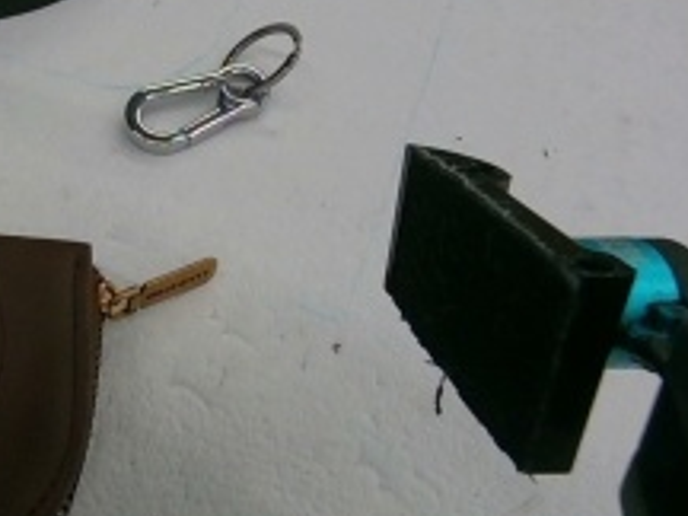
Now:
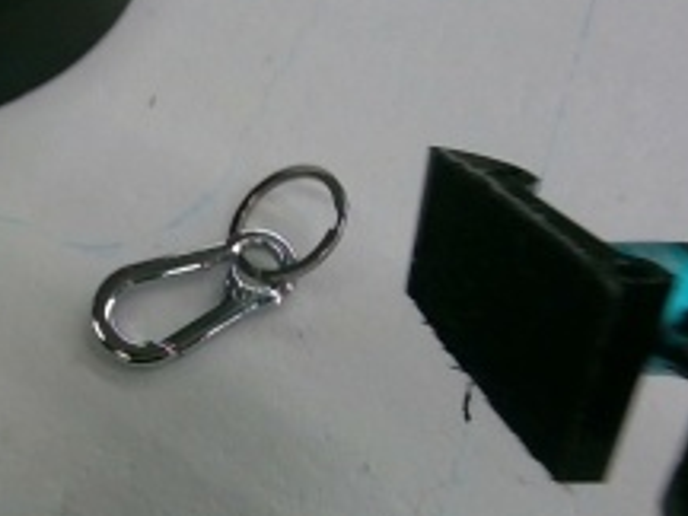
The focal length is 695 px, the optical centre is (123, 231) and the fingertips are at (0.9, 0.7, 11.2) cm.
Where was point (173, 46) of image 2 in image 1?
out of view
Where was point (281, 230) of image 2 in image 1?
[256, 63]
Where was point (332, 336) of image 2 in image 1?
[296, 135]
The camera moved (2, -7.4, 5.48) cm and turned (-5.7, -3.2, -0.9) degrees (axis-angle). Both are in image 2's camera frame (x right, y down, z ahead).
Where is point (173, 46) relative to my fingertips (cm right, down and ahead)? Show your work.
In image 1: out of view, so can't triangulate
Depth ~ 20.4 cm
Right of the camera = (x - centre x) * depth / focal length = (173 - 123) * 20.4 / 695 = 1.5 cm
Down from the camera = (y - centre y) * depth / focal length = (46 - 231) * 20.4 / 695 = -5.4 cm
Offset = (right, down, depth) - fingertips = (1.5, -5.4, 20.4) - (0.9, 0.7, 11.2) = (0.6, -6.1, 9.2) cm
Between the fingers? no
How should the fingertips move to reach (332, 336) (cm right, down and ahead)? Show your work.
In image 1: (296, 135)
Lens distortion: small
Without the rotation = (296, 135) rotated by (5.7, 3.2, 0.9) degrees = (344, 64)
Parallax in y = 64 - 336 = -272 px
Pixels from centre = 64 - 231 = -167 px
Depth = (focal length * move down - pixels from centre * move ahead) / parallax = (695 * (-7.4) - (-167) * 5.48) / (-272) = (-5143 - (-915.16)) / (-272) = -4227.84 / (-272) = 15.5 cm
Right of the camera = (x - centre x) * depth / focal length = (332 - 123) * 15.5 / 695 = 4.7 cm
Down from the camera = (y - centre y) * depth / focal length = (336 - 231) * 15.5 / 695 = 2.3 cm
Offset = (right, down, depth) - fingertips = (4.7, 2.3, 15.5) - (0.9, 0.7, 11.2) = (3.8, 1.6, 4.3) cm
Between the fingers? no
